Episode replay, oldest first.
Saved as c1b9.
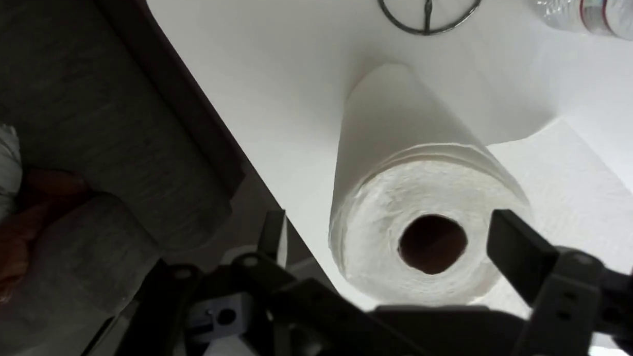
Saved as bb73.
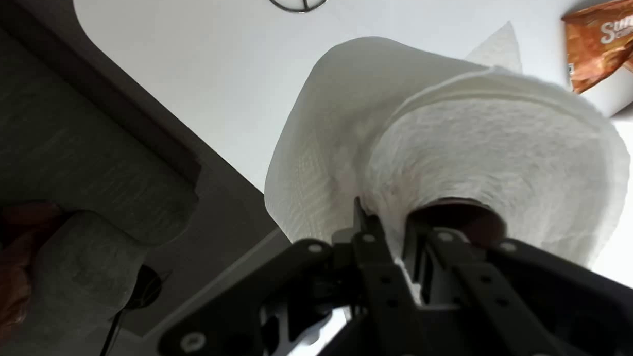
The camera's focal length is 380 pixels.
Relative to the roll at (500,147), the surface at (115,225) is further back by 94.7 cm.
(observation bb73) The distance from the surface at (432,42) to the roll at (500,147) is 57.3 cm.
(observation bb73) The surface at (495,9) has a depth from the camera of 64.3 cm.
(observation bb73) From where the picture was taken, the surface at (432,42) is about 65.2 cm away.
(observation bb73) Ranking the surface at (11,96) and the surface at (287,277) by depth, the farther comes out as the surface at (11,96).
